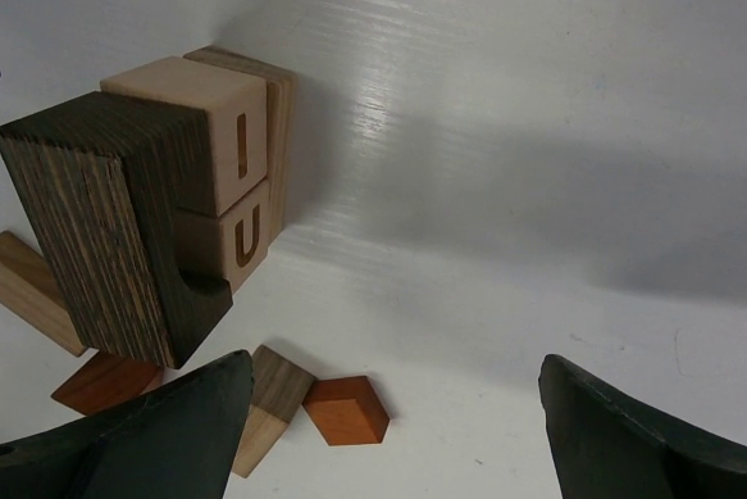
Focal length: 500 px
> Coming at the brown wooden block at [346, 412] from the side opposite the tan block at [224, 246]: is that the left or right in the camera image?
Right.
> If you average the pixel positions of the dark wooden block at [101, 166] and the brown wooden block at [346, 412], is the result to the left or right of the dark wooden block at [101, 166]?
Right.
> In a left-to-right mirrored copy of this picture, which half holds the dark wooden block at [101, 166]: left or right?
Right.
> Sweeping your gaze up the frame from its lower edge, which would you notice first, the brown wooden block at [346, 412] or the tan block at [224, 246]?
The brown wooden block.
